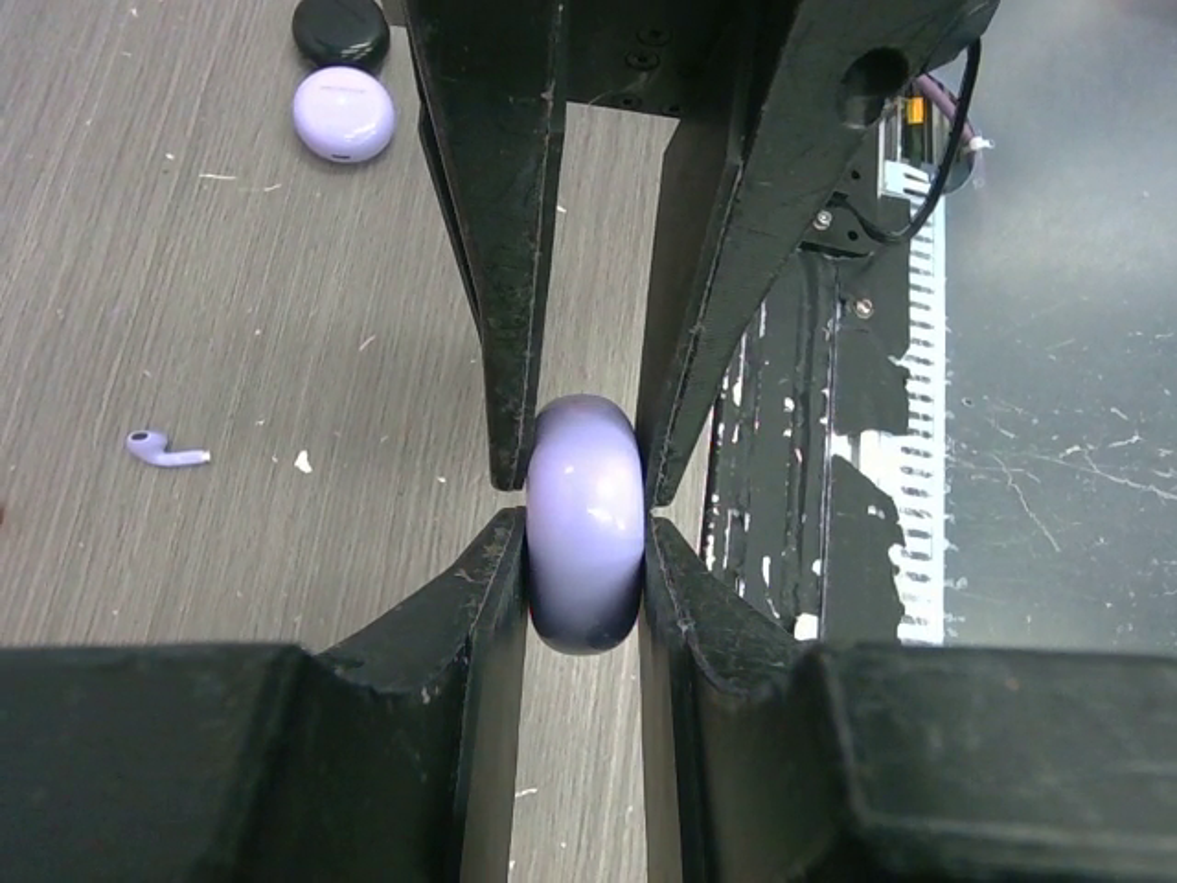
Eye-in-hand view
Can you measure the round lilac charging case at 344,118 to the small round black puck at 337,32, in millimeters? approx. 53 mm
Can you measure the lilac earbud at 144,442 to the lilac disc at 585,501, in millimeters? approx. 268 mm
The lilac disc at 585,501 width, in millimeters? approx. 20 mm
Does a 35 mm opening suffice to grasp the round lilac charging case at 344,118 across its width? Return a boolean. false
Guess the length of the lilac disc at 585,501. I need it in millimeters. approx. 46 mm
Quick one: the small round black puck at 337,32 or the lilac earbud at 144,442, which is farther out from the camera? the small round black puck
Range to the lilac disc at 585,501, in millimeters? approx. 118 mm
